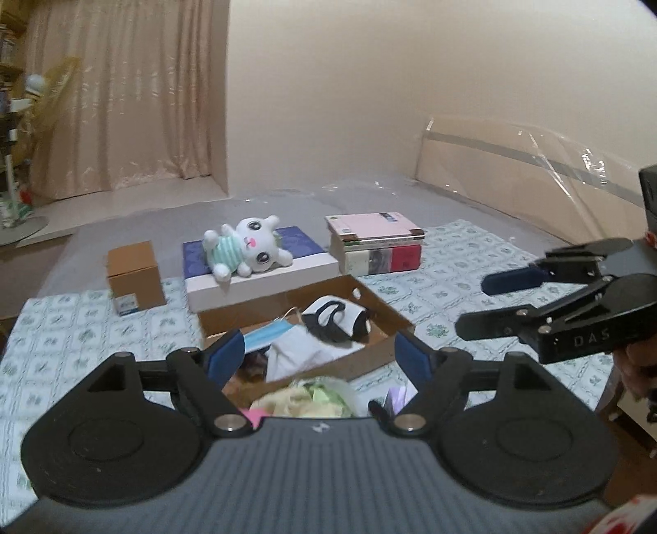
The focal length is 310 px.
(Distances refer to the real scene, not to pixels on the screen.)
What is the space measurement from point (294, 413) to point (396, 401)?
0.14m

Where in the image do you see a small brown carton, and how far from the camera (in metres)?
(133, 270), 0.573 metres

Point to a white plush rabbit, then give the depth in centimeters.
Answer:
(246, 250), 64.4 centimeters

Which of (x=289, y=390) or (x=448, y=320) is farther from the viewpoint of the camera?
(x=448, y=320)

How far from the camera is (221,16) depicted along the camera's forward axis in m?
1.18

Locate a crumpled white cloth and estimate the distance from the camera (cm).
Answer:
(297, 353), 45.6 cm

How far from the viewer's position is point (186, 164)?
1893 mm

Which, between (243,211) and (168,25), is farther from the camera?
(168,25)

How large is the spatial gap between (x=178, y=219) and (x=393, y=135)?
1.32 m

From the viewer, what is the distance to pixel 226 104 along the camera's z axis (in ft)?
4.11

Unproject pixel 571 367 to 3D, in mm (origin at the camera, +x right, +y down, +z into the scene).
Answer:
(532, 227, 454)

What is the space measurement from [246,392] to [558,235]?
1.46 meters

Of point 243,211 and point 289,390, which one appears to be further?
point 243,211

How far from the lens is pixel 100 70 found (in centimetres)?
134.6

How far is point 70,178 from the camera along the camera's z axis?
1.54 meters

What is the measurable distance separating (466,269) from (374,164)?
1096 millimetres

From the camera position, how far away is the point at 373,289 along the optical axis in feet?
2.41

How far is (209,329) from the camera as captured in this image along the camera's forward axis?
0.55 meters

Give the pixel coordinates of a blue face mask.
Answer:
[269,332]

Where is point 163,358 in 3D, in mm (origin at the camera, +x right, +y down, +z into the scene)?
(-288, 180, 489)

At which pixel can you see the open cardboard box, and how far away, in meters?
(381, 307), 0.588 meters

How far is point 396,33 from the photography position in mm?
1432

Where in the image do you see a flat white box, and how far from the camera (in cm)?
[263, 283], 66.7 cm
